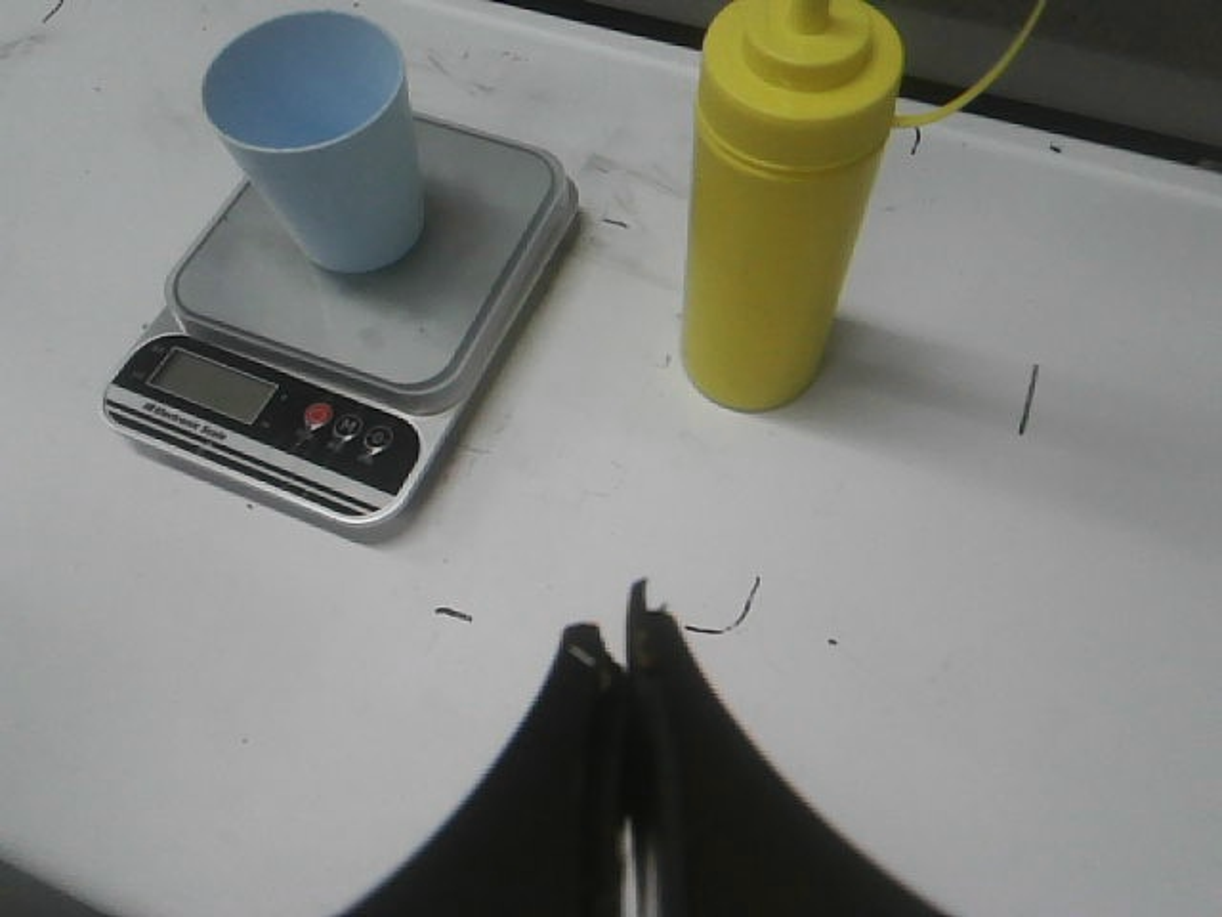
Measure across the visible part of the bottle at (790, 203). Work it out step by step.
Actual size ≈ 5.7 cm
Edges: (691, 189), (861, 214)
Apparent size = √((861 - 691)² + (214 - 189)²) = 172 px
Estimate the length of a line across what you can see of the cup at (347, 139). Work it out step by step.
Actual size ≈ 6.5 cm
Edges: (234, 157), (412, 130)
Apparent size = √((412 - 234)² + (157 - 130)²) = 180 px
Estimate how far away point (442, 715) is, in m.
0.353
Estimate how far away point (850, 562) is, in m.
0.379
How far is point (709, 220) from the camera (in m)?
0.327
